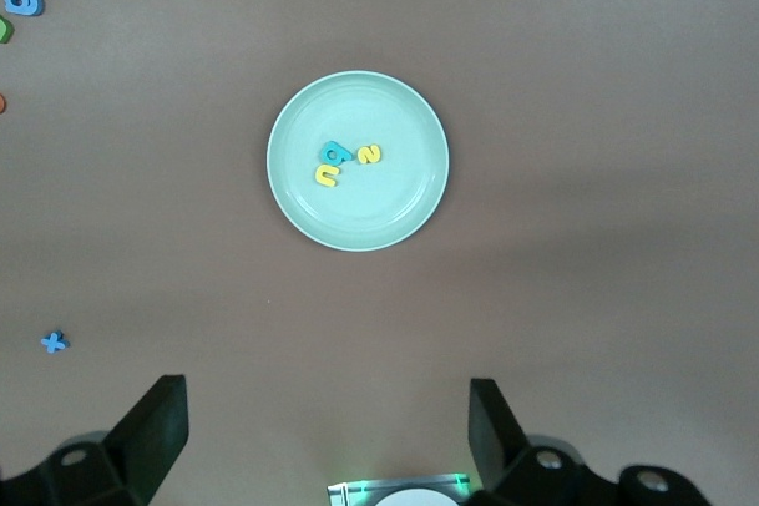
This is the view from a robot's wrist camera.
Query: how far to the blue plate at (379, 202) from gripper tips in each direction
Give it in inches. A rough figure will do.
Result: 1 in right, then 1 in up, then 16 in forward
